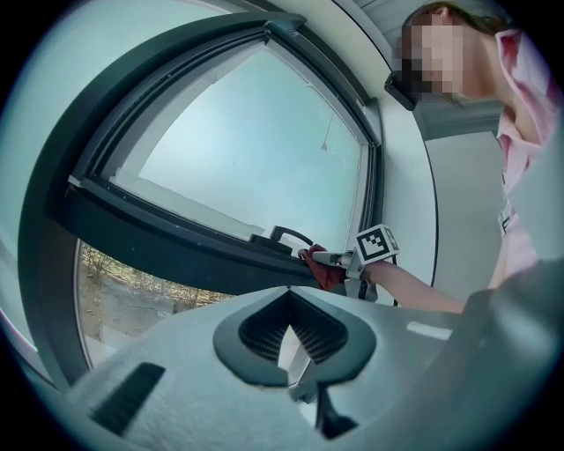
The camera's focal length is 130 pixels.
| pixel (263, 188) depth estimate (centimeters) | 34 |
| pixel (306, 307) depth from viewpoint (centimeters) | 8 |
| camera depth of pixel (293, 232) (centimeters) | 35 |
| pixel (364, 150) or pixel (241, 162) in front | pixel (241, 162) |
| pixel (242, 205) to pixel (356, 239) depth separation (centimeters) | 6 |
